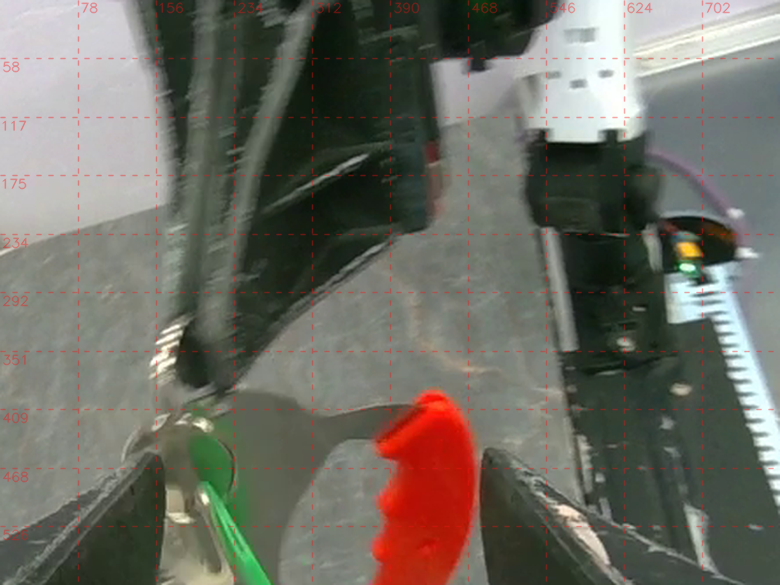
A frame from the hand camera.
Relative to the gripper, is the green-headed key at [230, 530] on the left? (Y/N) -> Y
